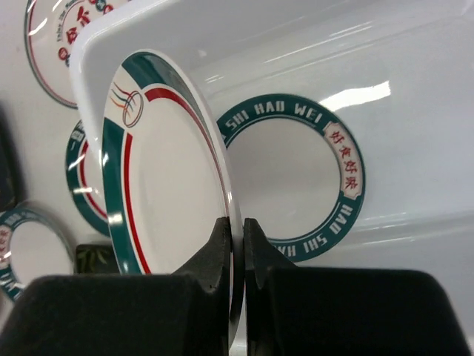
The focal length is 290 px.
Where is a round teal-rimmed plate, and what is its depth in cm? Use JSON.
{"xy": [297, 161], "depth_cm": 34.5}
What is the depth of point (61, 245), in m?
0.491
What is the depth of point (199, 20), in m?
0.259
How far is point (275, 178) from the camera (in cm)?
35.6
